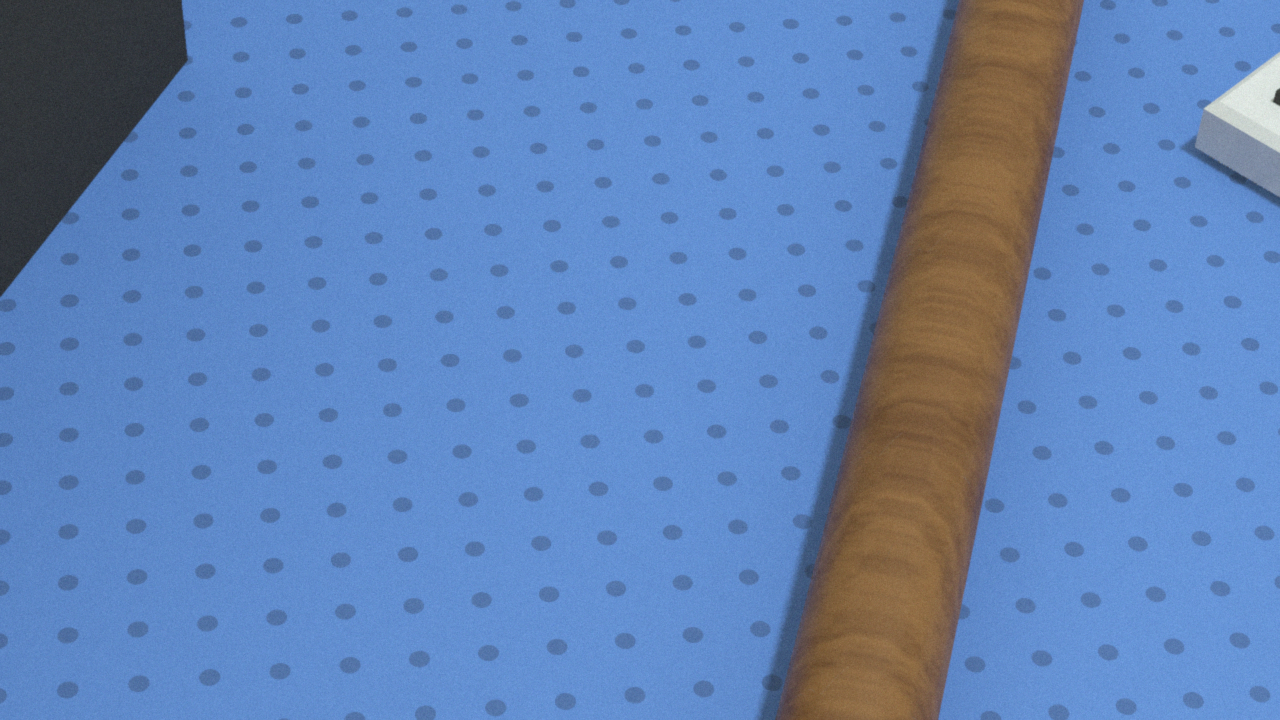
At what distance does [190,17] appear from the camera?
0.574 m

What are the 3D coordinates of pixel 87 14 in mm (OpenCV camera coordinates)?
(-103, -65, 515)

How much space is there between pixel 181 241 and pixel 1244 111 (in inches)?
8.24

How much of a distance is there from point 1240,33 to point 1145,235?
70mm

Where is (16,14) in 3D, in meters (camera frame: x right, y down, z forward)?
(-0.111, -0.061, 0.489)

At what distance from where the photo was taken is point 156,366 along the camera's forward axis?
502 millimetres

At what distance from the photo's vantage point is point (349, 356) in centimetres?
50.6

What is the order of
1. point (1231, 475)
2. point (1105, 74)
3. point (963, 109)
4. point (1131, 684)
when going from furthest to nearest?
point (1105, 74) > point (963, 109) > point (1231, 475) > point (1131, 684)

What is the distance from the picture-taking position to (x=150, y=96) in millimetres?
552

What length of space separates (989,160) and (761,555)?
91mm

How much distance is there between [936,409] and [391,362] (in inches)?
4.09

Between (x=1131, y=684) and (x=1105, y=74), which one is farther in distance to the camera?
(x=1105, y=74)

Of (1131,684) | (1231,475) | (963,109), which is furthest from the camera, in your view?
(963,109)

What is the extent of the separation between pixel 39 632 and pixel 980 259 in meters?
0.177

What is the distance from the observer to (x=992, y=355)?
18.98 inches

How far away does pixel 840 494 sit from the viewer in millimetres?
460

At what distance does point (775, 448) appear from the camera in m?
0.494

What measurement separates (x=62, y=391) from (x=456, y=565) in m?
0.083

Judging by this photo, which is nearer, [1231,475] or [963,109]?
[1231,475]

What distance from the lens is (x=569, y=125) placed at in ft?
1.819

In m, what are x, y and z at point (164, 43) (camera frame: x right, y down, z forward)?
(-0.095, -0.063, 0.551)

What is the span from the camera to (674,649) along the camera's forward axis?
1.510 feet

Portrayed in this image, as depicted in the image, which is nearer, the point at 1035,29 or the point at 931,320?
the point at 931,320
